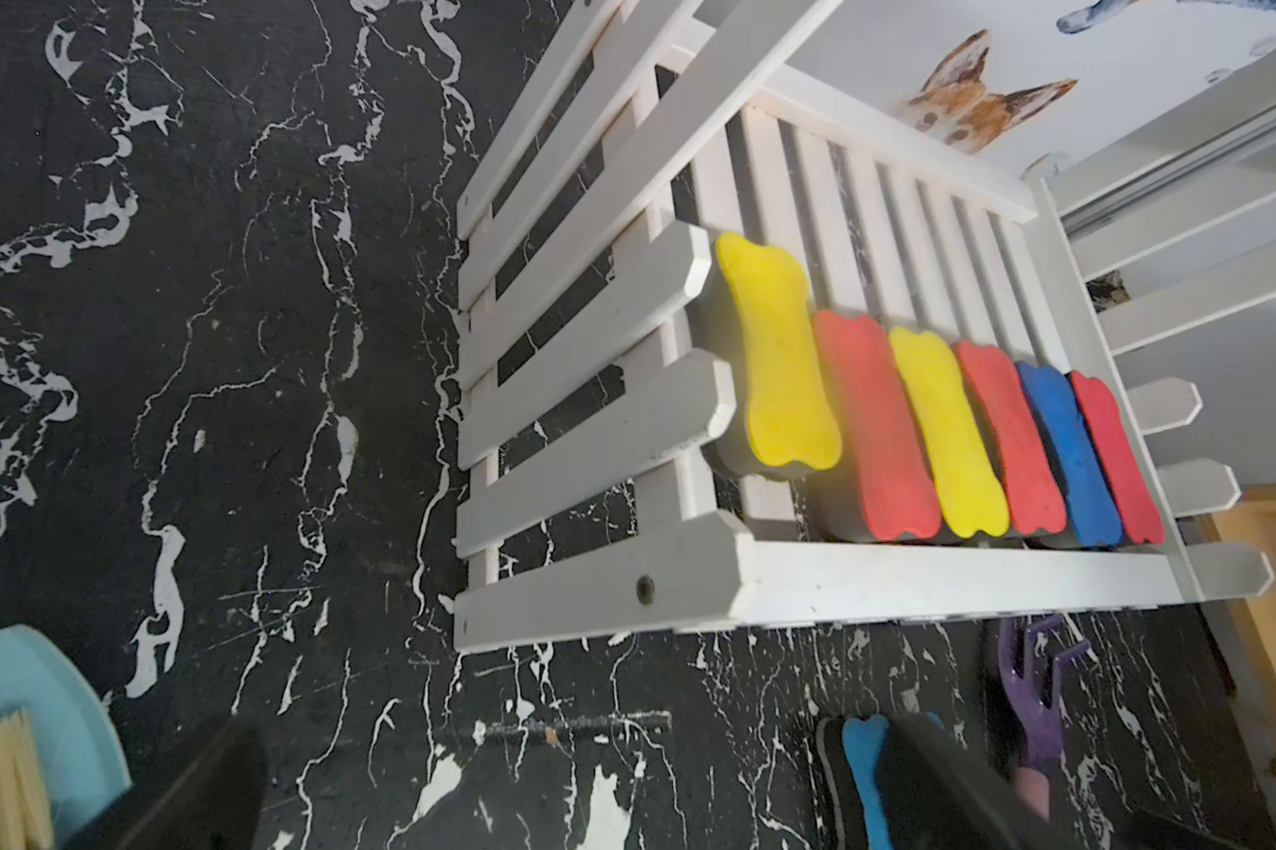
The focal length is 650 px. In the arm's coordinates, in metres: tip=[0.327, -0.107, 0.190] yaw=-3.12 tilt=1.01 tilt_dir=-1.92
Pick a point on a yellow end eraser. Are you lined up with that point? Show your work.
Yellow end eraser: pixel (775, 357)
Where the gripper would land if lowered vertically: (329, 726)
Gap right in the picture ≈ 0.080 m
Gap up in the picture ≈ 0.092 m
Picture right, in the arm's axes = (cos(yaw), sin(yaw)) = (cos(-3.12), sin(-3.12)) = (-1.000, -0.022)
Picture up, in the arm's axes = (-sin(yaw), cos(yaw)) = (0.022, -1.000)
Move = gap right × picture right + gap up × picture up = 0.080 × (-1.000, -0.022) + 0.092 × (0.022, -1.000) = (-0.078, -0.094) m
Goal = tip + move = (0.327, -0.107) + (-0.078, -0.094) = (0.249, -0.201) m
Length of the move = √((-0.078)² + (-0.094)²) = 0.122 m
Lined up (within 0.02 m)? 0.122 ≥ 0.02, so no
